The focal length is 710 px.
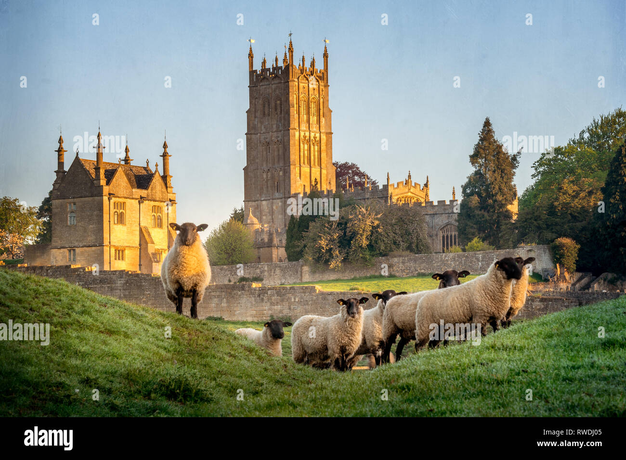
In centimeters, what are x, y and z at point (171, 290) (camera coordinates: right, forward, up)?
(-322, 1620, -138)

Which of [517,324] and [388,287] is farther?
[388,287]

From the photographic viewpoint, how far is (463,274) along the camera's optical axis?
19375 millimetres

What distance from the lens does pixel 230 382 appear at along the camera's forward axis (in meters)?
12.1

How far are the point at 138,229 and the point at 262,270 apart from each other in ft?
39.7

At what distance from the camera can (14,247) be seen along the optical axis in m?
75.6

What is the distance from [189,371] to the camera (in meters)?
11.7

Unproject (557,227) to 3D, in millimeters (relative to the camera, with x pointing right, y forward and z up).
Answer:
(18298, 53469, 198)

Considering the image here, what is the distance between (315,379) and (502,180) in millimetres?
56449

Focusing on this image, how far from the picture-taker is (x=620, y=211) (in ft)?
154

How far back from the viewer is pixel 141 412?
9.50 meters

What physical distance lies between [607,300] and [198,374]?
1343 centimetres

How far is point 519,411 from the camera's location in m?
8.33

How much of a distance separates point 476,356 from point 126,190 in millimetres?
55867

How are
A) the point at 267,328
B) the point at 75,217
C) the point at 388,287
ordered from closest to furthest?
the point at 267,328 → the point at 388,287 → the point at 75,217

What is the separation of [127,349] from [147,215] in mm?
54580

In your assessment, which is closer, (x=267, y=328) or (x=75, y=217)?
(x=267, y=328)

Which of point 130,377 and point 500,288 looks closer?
point 130,377

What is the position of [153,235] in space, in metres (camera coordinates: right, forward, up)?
(-14.60, 65.31, -0.51)

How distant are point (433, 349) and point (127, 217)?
2073 inches

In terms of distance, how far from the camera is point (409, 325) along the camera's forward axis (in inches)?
656

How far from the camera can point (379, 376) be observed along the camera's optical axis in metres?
12.0

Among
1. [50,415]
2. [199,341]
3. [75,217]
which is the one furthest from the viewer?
[75,217]
